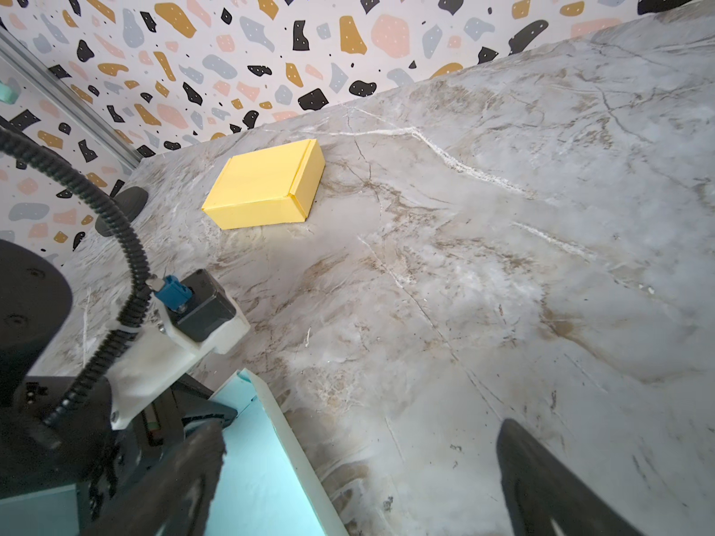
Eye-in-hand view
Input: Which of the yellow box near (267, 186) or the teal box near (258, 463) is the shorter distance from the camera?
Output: the teal box
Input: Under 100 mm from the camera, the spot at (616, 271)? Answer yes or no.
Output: no
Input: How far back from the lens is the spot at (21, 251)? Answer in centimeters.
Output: approximately 13.5 cm
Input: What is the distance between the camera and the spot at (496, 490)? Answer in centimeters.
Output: approximately 18.9 cm
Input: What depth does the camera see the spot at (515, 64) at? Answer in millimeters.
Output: approximately 396 mm
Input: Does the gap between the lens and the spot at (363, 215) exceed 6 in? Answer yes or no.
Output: yes
